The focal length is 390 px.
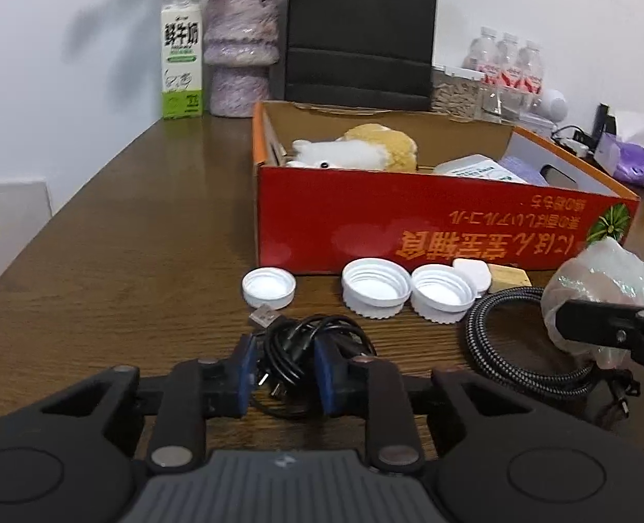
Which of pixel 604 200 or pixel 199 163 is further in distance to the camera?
pixel 199 163

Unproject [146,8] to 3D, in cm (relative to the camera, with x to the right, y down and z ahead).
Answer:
(-33.7, -50.1, 58.7)

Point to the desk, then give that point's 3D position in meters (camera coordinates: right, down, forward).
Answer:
(134,238), at (-0.141, -0.017, 0.269)

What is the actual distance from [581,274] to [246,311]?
175mm

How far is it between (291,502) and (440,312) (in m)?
0.178

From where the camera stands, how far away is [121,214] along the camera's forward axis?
298mm

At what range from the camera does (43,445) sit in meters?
0.051

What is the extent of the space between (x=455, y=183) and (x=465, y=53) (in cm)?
66.3

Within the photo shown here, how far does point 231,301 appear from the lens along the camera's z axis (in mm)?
220

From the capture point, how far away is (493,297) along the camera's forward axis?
0.220m

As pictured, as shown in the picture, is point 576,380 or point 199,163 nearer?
point 576,380

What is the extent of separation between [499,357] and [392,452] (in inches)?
5.53

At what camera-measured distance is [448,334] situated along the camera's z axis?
0.209 m

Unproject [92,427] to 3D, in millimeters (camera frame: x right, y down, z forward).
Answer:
(-43, 33, 60)

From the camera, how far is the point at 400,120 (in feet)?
1.369

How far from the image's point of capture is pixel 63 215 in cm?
28.9

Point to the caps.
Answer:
(375, 287)

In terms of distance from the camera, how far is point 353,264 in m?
0.229

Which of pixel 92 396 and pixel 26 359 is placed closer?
pixel 92 396
